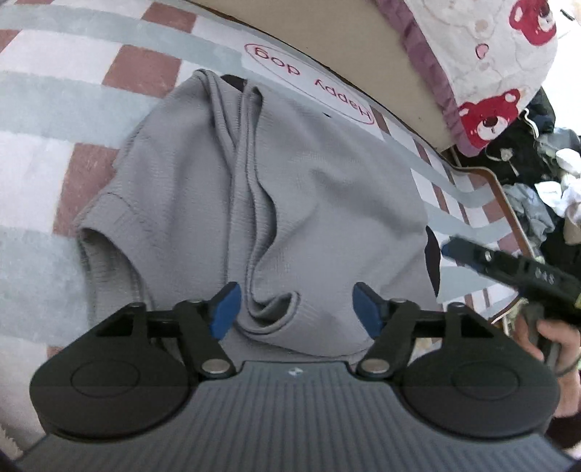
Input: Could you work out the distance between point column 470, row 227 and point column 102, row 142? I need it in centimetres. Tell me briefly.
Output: Taking depth into account, point column 470, row 227 and point column 102, row 142 are 88.8 centimetres apart.
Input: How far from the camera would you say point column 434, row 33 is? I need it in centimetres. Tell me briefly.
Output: The distance from the camera to point column 434, row 33 is 35.7 centimetres.
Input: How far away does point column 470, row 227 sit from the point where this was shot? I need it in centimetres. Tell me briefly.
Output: Point column 470, row 227 sits 71.3 centimetres from the camera.
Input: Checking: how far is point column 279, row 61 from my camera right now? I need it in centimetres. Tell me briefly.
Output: Measured from the camera, point column 279, row 61 is 34.5 centimetres away.
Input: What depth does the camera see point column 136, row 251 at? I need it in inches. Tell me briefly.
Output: The distance between the lens and point column 136, row 251 is 4.9 inches.
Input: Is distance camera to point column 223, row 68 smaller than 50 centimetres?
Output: Yes
